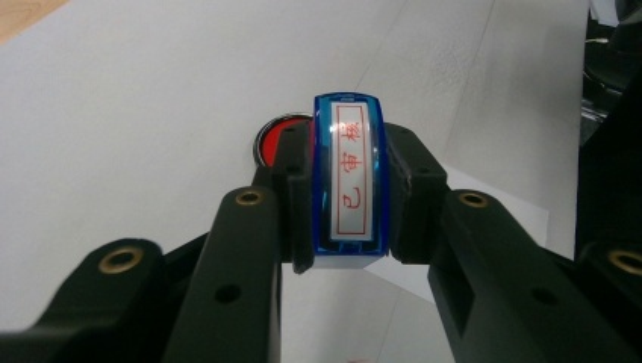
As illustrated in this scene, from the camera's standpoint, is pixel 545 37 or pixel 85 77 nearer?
pixel 85 77

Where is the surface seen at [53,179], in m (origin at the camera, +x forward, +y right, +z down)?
(0.233, -0.191, -0.002)

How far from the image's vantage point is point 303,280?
0.212 meters

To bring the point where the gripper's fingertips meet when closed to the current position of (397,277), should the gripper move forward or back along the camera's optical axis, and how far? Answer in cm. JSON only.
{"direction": "forward", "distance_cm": 10.9}

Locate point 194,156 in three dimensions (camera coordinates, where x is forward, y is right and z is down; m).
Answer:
(0.251, -0.097, -0.019)

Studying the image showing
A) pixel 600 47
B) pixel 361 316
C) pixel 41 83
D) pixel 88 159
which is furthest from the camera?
pixel 600 47

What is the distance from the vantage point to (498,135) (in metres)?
0.285

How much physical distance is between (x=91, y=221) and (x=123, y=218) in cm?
2.0

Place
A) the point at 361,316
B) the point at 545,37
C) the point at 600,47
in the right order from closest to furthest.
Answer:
1. the point at 361,316
2. the point at 545,37
3. the point at 600,47

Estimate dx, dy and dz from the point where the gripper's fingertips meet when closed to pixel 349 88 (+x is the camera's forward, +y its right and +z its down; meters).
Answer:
(0.191, 0.021, -0.080)

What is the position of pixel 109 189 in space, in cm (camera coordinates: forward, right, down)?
(23.2, -15.0, 0.6)

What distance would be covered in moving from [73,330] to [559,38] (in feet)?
1.537

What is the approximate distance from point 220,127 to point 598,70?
0.786 m

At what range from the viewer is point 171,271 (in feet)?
0.233

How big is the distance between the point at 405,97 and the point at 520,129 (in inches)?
4.14

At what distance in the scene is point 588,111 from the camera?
0.775 metres

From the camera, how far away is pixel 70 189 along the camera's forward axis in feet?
0.754

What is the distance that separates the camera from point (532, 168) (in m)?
0.270

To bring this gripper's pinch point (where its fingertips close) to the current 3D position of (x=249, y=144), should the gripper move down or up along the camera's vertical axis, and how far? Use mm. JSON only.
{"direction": "up", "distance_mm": 25}

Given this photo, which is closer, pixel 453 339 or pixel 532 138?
pixel 453 339

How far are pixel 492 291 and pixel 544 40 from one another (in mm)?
408

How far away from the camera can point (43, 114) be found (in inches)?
10.21

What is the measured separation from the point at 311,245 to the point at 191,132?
20.4cm

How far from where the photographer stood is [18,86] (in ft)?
0.889

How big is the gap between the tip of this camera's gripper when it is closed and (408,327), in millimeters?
143

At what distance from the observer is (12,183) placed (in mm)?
229

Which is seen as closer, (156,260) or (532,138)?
(156,260)
